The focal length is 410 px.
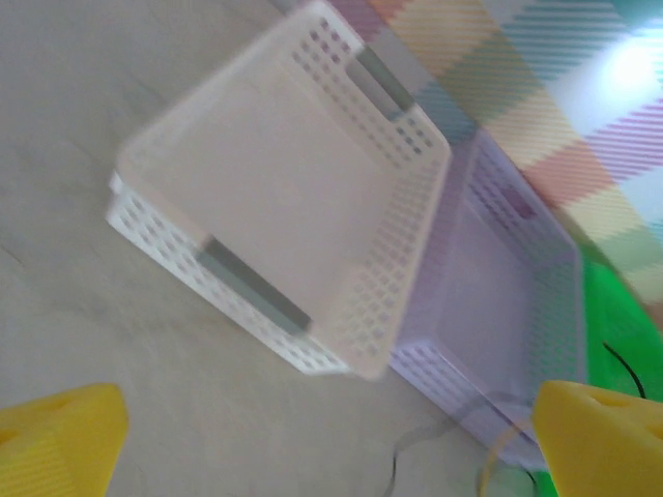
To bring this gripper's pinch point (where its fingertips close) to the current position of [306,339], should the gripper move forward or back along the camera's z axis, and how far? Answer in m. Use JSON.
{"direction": "forward", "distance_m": 0.156}

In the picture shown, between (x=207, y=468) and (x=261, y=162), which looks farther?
(x=261, y=162)

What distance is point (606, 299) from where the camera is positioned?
2.028 ft

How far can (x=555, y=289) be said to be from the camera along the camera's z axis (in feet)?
1.892

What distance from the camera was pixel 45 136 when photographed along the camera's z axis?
10.50 inches

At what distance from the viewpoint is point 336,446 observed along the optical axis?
32.5 cm

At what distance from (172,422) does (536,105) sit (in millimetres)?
503

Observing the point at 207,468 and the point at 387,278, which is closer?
the point at 207,468

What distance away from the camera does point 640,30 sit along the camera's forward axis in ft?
1.314

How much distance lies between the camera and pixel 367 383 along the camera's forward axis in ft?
1.204

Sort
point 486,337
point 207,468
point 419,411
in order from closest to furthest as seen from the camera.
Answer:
point 207,468, point 419,411, point 486,337

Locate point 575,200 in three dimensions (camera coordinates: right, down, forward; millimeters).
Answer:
(349, -69, 563)

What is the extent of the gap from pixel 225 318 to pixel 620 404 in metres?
0.263

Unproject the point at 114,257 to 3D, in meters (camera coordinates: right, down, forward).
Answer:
(-0.140, 0.005, 0.269)

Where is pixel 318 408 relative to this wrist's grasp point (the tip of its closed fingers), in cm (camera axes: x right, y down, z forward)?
(-0.7, 9.3, 23.5)

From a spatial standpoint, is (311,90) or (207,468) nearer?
(207,468)

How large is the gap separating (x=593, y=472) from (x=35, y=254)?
0.924ft

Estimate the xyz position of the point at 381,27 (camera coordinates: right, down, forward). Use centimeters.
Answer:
(6.5, -25.8, 46.9)

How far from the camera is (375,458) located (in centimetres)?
34.5

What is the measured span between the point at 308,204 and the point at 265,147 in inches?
2.61

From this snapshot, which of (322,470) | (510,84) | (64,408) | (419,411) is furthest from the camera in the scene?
(510,84)

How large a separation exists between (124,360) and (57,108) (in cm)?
18.0

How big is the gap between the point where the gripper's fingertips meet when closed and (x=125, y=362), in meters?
0.206

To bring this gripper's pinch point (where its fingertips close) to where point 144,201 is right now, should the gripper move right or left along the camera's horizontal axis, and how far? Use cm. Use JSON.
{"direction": "left", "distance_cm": 9.5}

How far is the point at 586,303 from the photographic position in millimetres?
538

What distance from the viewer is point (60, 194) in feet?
0.857

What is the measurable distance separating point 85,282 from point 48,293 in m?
0.021
